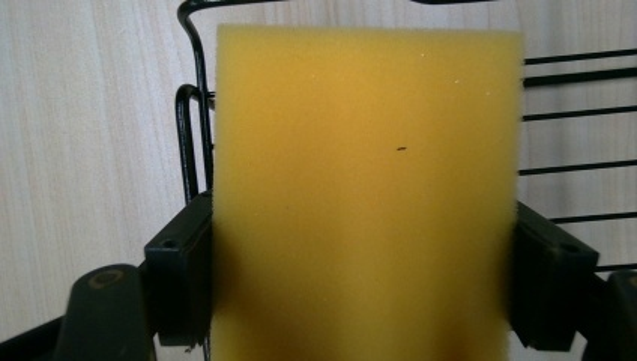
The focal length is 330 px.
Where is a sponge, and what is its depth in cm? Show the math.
Location: (368, 197)
Edges: (213, 192), (512, 199)
Span in the image = √((512 − 213)² + (199 − 192)²) = 299 px
Actual span ≈ 6.4 cm
Distance from the camera = focal length × actual span ÷ span in the image = 330 × 6.4 ÷ 299 = 7.1 cm
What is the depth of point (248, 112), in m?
0.065
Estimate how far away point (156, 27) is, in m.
0.142
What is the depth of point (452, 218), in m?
0.068
